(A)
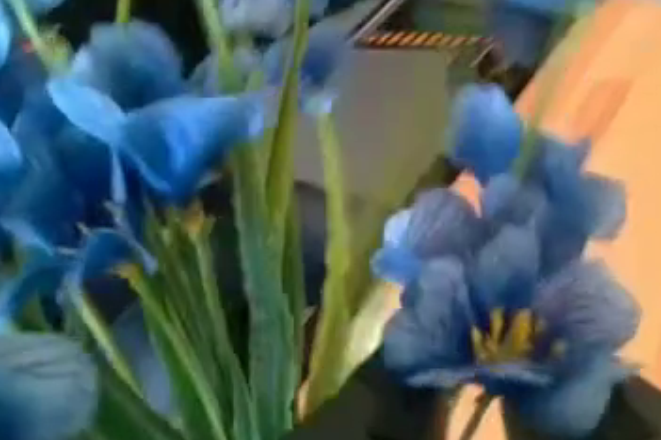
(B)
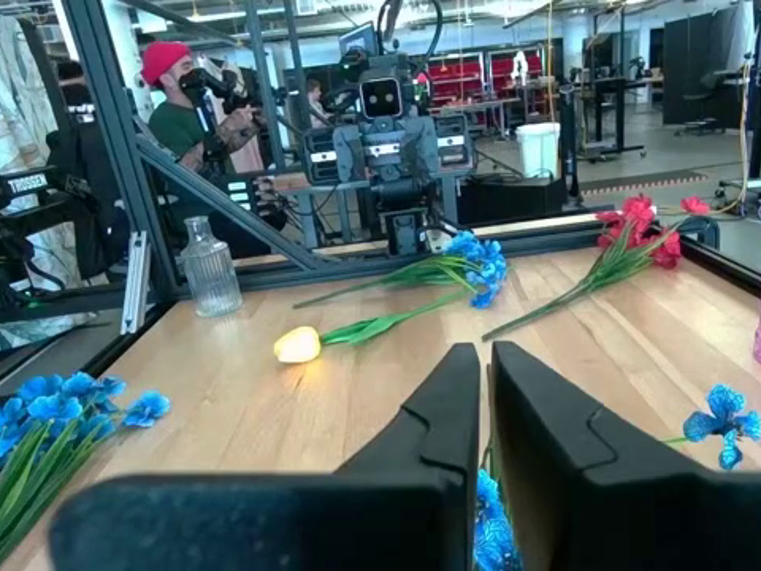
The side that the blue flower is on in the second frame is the left.
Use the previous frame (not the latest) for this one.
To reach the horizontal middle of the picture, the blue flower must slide left.
